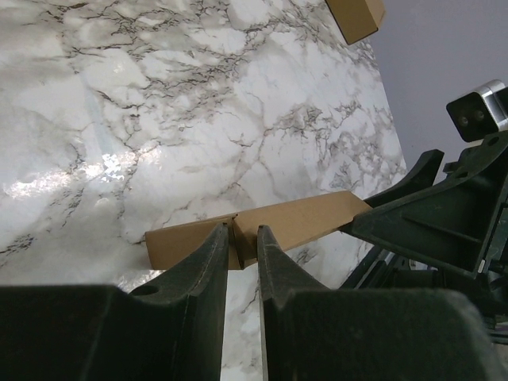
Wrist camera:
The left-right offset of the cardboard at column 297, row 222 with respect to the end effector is 0.03 m to the right.
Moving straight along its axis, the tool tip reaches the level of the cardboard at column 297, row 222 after 0.02 m.
